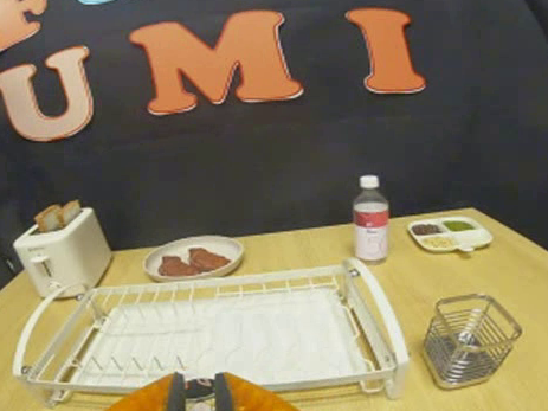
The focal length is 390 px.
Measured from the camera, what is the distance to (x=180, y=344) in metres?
0.49

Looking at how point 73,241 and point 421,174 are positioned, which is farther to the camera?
point 421,174

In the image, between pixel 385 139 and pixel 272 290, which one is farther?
pixel 385 139

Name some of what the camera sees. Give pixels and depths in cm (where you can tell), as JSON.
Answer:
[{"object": "wire basket", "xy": [470, 341]}, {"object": "white dish rack", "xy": [213, 335], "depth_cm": 50.8}, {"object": "desk", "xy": [533, 395]}]

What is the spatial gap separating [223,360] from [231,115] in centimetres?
58.1

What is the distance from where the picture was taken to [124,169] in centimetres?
85.7

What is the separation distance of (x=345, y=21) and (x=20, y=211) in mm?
981

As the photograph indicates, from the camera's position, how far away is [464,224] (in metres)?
0.78

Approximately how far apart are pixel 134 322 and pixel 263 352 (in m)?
0.22

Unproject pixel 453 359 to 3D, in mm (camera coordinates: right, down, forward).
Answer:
(197, 171, 344)

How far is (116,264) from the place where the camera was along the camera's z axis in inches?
30.48

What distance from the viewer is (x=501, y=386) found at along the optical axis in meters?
0.35

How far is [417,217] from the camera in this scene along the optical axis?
0.88 meters

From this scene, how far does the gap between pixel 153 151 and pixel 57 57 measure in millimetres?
355

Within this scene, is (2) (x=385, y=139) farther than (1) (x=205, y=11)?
Yes

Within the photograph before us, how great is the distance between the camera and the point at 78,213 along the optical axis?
0.68m

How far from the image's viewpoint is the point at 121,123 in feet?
2.67

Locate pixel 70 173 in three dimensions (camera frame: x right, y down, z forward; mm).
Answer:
(-491, -101, 854)
